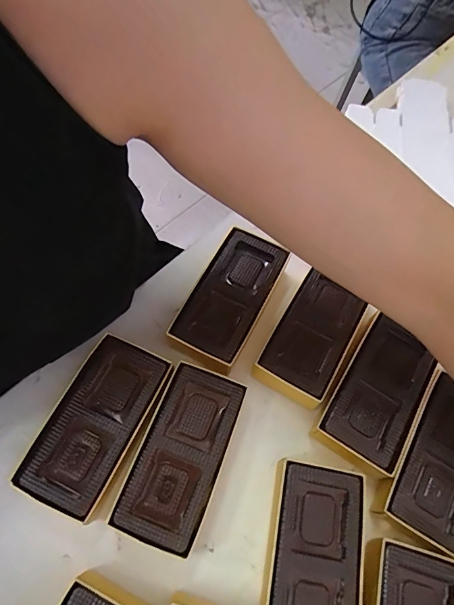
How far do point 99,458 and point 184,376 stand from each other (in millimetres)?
78

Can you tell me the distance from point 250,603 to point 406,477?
131 mm

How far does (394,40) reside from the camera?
0.852m

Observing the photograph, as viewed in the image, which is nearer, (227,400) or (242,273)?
(227,400)

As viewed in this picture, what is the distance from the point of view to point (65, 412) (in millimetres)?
281

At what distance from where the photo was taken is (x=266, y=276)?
0.334m

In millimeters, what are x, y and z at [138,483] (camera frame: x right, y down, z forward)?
(-59, 120, 265)

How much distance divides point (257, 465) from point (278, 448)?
0.066 feet

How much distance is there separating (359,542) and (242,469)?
0.088 m

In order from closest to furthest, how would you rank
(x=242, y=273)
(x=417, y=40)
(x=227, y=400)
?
1. (x=227, y=400)
2. (x=242, y=273)
3. (x=417, y=40)

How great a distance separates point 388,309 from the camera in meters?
0.247

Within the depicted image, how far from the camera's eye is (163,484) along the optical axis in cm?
26.6

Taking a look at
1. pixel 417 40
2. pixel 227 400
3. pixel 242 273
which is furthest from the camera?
pixel 417 40

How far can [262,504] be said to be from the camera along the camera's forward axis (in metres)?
0.284

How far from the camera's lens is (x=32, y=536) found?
26.9cm

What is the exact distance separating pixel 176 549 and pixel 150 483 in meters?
0.042

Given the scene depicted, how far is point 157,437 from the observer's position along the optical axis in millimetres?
277

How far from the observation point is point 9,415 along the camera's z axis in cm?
30.4

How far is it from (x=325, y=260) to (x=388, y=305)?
50mm

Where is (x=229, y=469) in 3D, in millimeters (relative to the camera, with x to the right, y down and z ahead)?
(2, 123, 295)

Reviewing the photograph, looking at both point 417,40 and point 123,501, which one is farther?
point 417,40

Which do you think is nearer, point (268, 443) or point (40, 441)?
point (40, 441)

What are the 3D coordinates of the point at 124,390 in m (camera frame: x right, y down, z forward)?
(-0.074, 0.063, 0.289)
